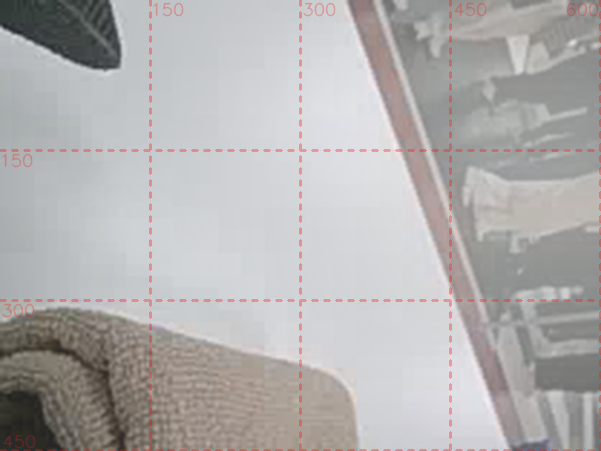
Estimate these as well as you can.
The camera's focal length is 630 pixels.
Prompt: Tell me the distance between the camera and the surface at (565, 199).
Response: 334.9 cm.

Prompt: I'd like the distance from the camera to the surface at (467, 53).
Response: 454.7 cm.

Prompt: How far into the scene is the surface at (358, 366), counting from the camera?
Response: 40.2 cm.

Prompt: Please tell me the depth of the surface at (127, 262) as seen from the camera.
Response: 25.0 cm.

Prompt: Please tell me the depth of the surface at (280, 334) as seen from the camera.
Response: 33.0 cm.

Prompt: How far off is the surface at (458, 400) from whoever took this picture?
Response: 56.6 cm.

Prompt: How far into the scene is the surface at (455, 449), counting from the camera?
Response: 53.3 cm.

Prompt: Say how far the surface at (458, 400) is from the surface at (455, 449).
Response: 4.8 cm.

